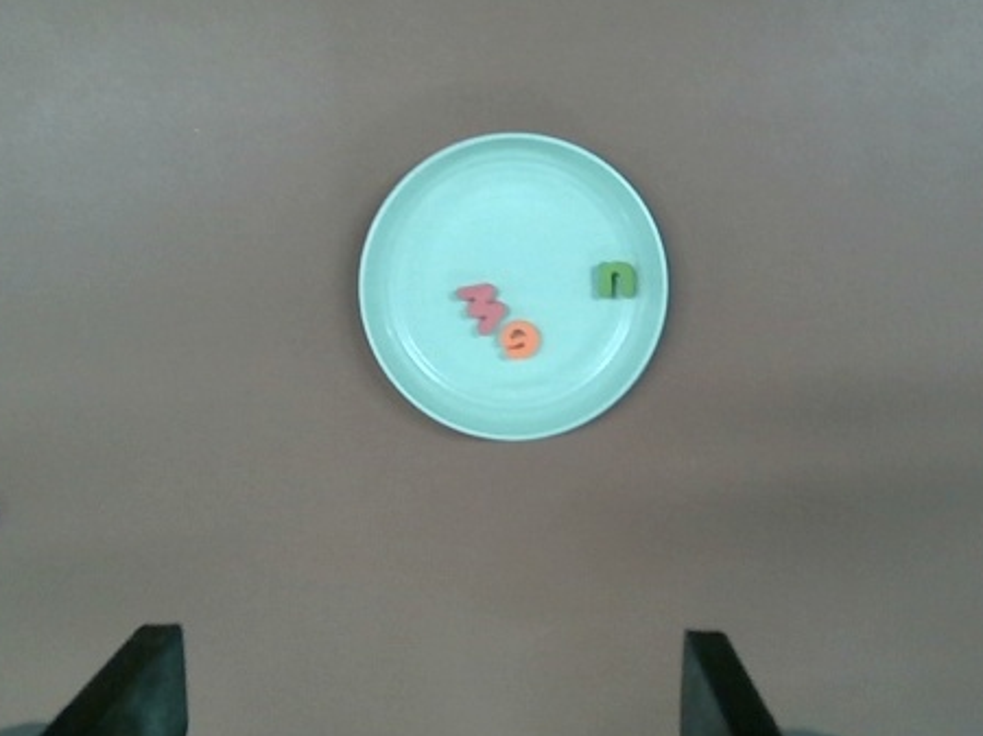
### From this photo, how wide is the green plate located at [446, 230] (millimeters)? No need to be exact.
198

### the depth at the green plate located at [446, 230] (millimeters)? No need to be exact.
555

